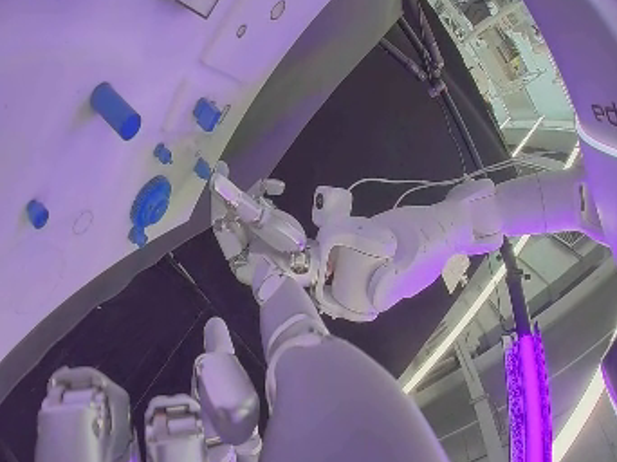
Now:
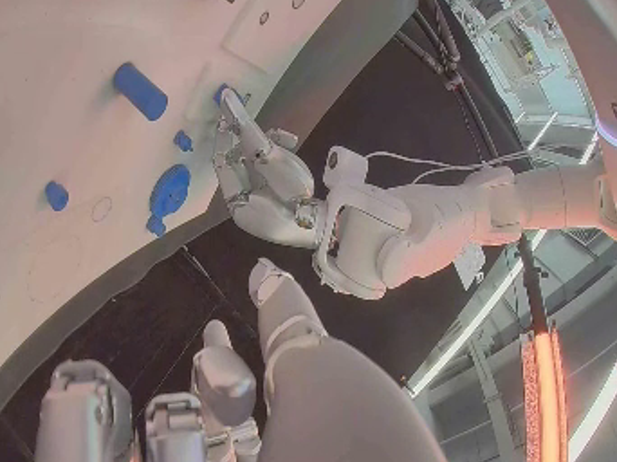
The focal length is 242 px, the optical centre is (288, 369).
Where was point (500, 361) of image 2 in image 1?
[486, 362]
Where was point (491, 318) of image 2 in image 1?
[477, 320]
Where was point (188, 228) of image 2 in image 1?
[171, 236]
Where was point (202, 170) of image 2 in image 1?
[183, 181]
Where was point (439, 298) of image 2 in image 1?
[425, 303]
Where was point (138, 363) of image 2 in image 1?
[123, 370]
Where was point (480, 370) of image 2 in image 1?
[466, 371]
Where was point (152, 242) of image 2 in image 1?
[135, 252]
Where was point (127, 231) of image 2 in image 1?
[109, 243]
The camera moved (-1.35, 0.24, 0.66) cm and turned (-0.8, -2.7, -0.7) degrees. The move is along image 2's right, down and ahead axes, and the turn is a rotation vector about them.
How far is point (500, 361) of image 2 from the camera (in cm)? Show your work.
Same point in image 1: (486, 362)
Lens distortion: too large to triangulate
Estimated depth ≈ 228.9 cm
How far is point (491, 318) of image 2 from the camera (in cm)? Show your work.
Same point in image 1: (477, 320)
Lens distortion: too large to triangulate
Estimated depth ≈ 235.7 cm
